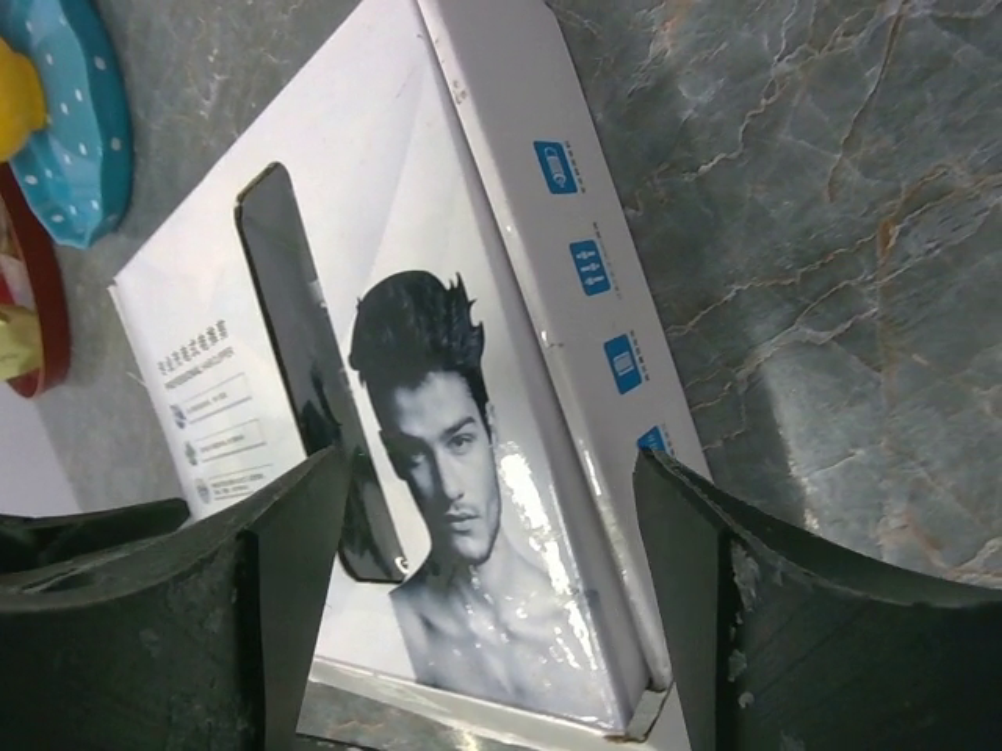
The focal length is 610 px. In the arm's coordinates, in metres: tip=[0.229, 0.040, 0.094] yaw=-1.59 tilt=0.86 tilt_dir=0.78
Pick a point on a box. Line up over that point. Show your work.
Box: pixel (436, 210)
Where the gripper would land: (531, 440)
Gap right in the picture ≈ -0.034 m
Gap up in the picture ≈ 0.057 m
Picture right, in the arm's axes = (cos(yaw), sin(yaw)) = (cos(-1.59), sin(-1.59)) = (-0.019, -1.000)
Picture up, in the arm's axes = (-sin(yaw), cos(yaw)) = (1.000, -0.019)
Move = gap right · picture right + gap up · picture up = -0.034 · (-0.019, -1.000) + 0.057 · (1.000, -0.019) = (0.058, 0.033) m
Target = tip + move = (0.229, 0.040) + (0.058, 0.033) = (0.287, 0.073) m
Length of the move = √(0.058² + 0.033²) = 0.067 m
Lined up before moving (within 0.02 m)? 0.067 ≥ 0.02, so no
